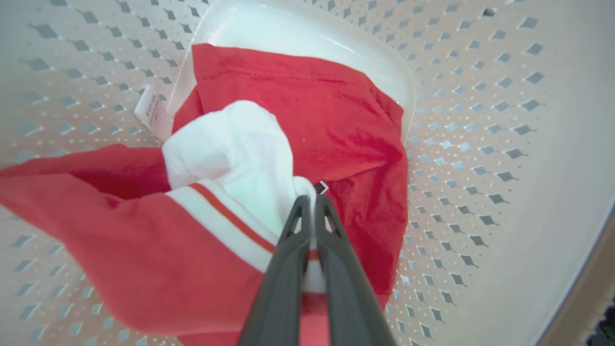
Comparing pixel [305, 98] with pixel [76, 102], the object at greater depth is pixel [305, 98].
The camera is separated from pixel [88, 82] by 0.104 m.
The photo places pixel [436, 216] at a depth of 0.155 m.
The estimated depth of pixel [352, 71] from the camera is 0.174 m.
